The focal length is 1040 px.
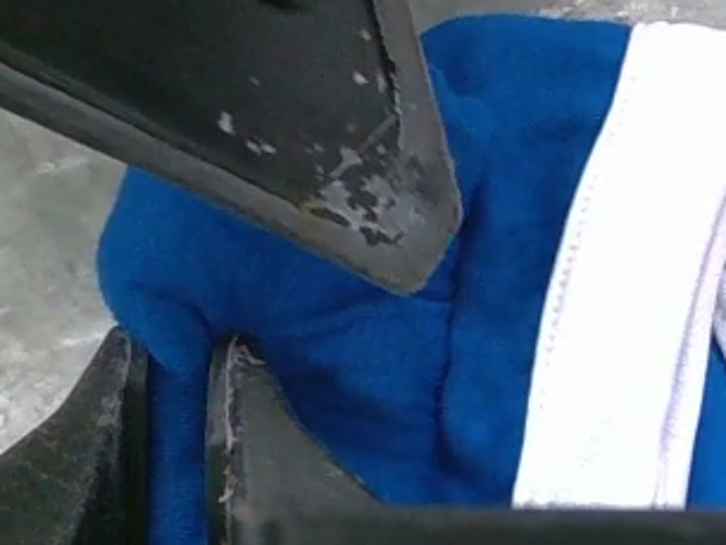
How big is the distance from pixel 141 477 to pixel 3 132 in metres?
0.10

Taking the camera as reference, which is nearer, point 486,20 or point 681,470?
point 681,470

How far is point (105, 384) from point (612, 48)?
0.09m

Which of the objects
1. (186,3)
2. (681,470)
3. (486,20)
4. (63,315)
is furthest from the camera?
(63,315)

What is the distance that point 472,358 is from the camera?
0.16 metres

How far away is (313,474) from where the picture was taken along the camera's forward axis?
96mm

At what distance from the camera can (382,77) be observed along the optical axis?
11.8cm

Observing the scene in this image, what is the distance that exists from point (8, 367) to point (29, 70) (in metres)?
0.10

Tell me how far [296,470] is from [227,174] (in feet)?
0.12

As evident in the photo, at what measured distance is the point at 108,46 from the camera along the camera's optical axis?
10.4 cm

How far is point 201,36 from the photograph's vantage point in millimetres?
108

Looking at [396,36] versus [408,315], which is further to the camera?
[408,315]

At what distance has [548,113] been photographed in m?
0.16

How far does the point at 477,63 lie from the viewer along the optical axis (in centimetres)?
16.3

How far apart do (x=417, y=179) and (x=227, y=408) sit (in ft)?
0.12

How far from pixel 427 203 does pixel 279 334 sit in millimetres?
35

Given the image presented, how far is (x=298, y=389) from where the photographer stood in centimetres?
15.0

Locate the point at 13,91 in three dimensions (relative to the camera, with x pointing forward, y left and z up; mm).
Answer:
(98, 35, 18)

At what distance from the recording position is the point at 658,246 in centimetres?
15.3

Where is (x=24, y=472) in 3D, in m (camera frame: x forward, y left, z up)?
(0.093, 0.031, -0.019)

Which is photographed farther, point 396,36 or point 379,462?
point 379,462

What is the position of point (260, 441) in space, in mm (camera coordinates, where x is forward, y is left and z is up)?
(104, 11, -17)

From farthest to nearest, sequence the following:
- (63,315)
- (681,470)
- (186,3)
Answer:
(63,315), (681,470), (186,3)
